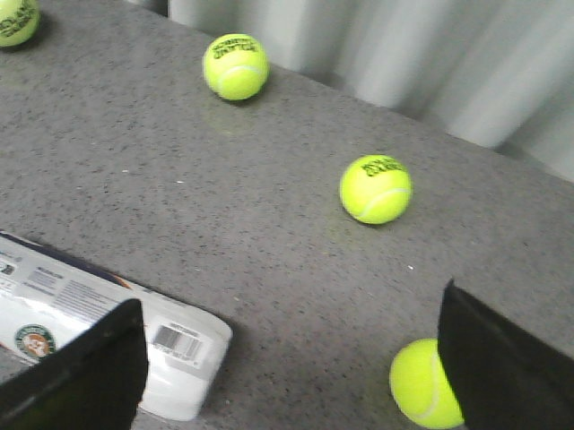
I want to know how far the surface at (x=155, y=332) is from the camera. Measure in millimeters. 298
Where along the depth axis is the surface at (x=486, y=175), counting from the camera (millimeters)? 518
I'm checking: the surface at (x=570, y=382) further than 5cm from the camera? yes
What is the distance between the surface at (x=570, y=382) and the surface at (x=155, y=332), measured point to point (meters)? 0.27
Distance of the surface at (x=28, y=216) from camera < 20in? yes
